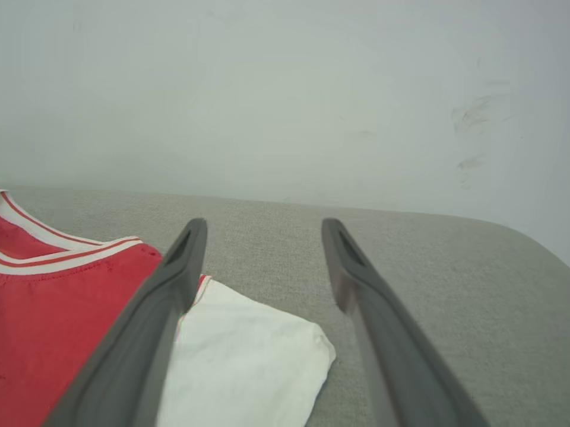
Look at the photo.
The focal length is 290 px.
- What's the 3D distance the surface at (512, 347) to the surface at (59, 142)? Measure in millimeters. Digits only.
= 818
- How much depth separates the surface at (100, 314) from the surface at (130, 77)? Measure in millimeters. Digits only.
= 331
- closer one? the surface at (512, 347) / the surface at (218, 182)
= surface at (512, 347)
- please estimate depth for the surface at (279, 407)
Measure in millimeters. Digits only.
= 181
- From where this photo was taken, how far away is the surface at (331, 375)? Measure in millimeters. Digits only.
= 202
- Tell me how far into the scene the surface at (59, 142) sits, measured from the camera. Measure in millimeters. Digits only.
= 600
